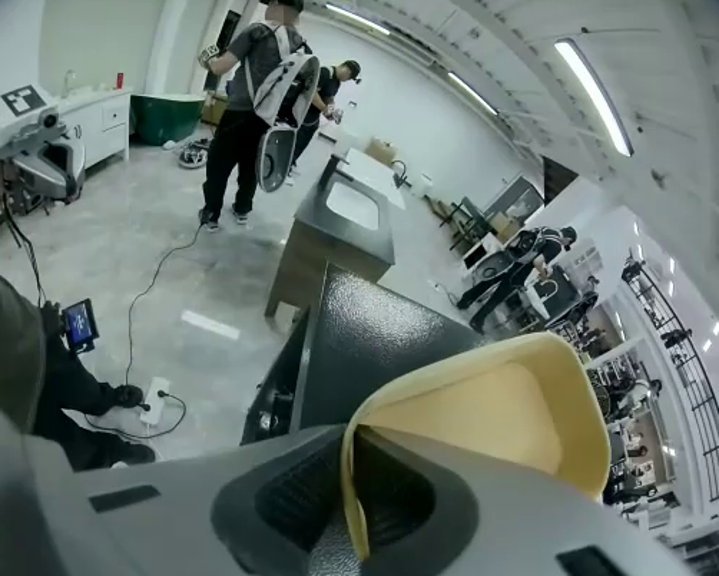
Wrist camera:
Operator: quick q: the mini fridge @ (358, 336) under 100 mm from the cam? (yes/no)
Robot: no
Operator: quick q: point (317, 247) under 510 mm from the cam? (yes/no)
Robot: no
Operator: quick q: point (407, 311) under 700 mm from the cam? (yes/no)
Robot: yes
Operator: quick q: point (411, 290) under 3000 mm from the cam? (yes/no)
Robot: yes
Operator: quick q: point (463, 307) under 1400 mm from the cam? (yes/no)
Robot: no
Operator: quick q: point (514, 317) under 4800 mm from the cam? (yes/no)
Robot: yes
